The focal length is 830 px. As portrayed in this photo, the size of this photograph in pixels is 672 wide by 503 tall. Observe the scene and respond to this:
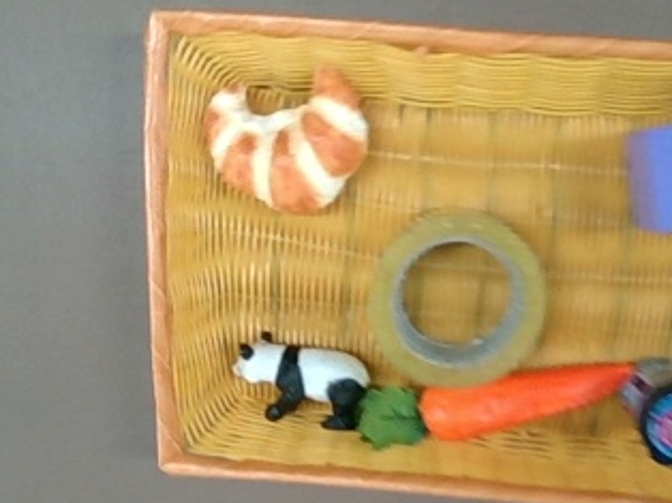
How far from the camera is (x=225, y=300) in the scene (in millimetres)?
578

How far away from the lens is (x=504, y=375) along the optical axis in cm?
54.0

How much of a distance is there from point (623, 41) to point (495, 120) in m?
0.101

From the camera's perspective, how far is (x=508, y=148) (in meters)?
0.550

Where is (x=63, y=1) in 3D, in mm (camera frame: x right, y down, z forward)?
(-177, -162, 585)

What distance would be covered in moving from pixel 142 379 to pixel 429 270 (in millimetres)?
218

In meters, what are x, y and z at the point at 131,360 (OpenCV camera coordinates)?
(-0.143, 0.078, 0.597)

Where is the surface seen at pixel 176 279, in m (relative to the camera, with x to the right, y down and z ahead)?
(-0.101, 0.019, 0.543)

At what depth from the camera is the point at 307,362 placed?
55.1 centimetres

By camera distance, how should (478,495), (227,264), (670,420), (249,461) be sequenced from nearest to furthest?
(670,420) < (478,495) < (249,461) < (227,264)

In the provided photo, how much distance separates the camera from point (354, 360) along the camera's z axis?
557 millimetres

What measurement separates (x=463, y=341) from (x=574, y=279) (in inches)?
3.38

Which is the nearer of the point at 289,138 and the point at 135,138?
the point at 289,138

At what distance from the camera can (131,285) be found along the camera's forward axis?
593 mm

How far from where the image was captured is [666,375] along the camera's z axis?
0.501m

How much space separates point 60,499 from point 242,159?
0.292m

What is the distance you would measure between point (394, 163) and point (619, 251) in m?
0.161

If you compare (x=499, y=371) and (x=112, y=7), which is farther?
(x=112, y=7)

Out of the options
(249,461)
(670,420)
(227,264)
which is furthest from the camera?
(227,264)

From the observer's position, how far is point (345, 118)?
20.51 inches

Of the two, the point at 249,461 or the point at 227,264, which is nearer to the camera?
the point at 249,461

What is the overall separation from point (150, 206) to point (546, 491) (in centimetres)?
30.2

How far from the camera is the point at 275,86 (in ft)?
1.848
